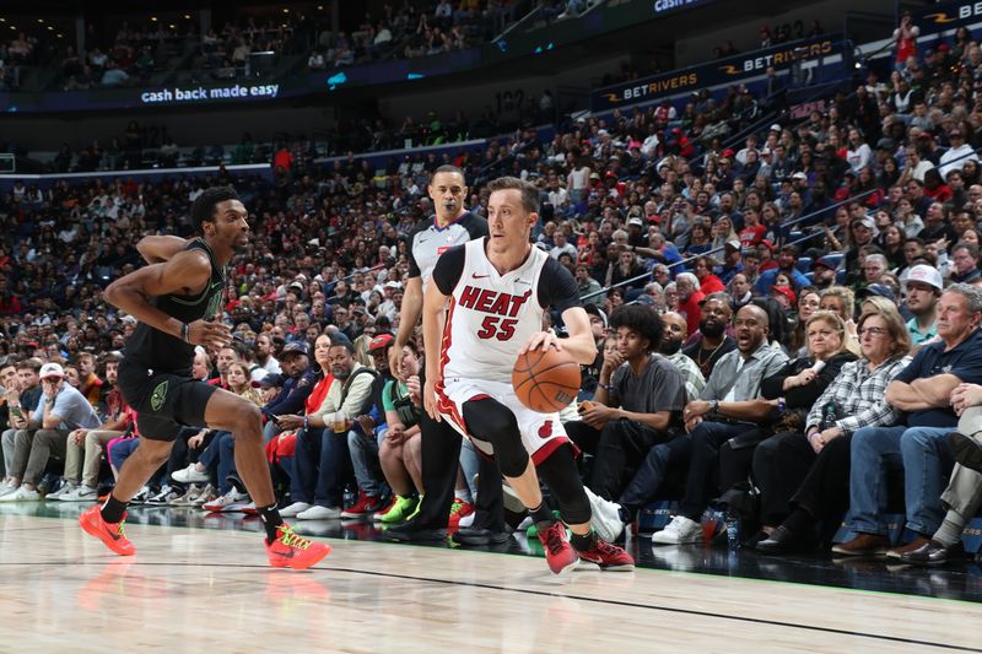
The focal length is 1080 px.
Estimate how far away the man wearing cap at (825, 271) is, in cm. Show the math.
Endpoints: (823, 256), (823, 289)
Physical size ≈ 28.5 cm
Apparent size = 289 − 256 = 33 px
Distance = focal length × physical size / apparent size = 1080 × 28.5 / 33 = 932.7 cm
